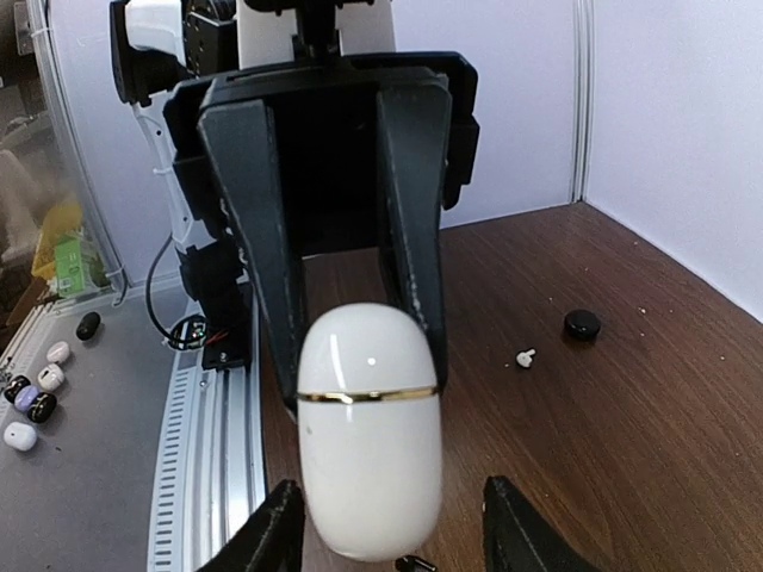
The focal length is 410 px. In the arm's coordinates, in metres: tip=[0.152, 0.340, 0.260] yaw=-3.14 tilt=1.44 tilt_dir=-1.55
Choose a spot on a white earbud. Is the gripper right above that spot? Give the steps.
White earbud: at (370, 399)
Where the gripper would land: (393, 500)
Offset right in the image ~ 0.000 m
Offset up in the image ~ -0.007 m (measured in the arm's xy plane; from this camera angle, the point appears above the landing spot)
Image right, in the arm's axes = (cos(yaw), sin(yaw)) = (cos(-3.14), sin(-3.14)) = (-1.000, -0.002)
Image up, in the arm's axes = (-sin(yaw), cos(yaw)) = (0.002, -1.000)
Move = offset right * image right + offset up * image up = 0.000 * (-1.000, -0.002) + (-0.007) * (0.002, -1.000) = (0.000, 0.007) m
New position = tip + move = (0.152, 0.340) + (0.000, 0.007) = (0.152, 0.347) m
Distance to move = sqrt(0.000**2 + 0.007**2) = 0.007 m
Lined up (within 0.02 m)? 0.007 < 0.02, so yes
